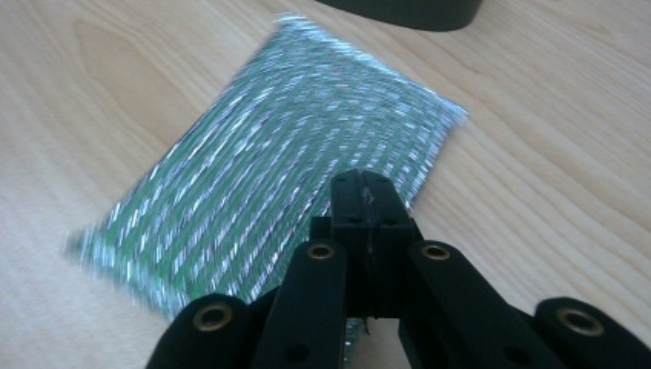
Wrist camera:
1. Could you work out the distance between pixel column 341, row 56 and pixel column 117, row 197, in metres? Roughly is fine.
0.12 metres
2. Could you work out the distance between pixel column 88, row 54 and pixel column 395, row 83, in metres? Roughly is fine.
0.14 metres
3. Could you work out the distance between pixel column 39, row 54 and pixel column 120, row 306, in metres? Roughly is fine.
0.12 metres
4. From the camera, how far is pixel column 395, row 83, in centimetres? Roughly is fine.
16 centimetres
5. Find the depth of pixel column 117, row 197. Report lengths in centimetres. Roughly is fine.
12 centimetres
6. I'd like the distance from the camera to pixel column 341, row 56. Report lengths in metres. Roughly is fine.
0.16 metres
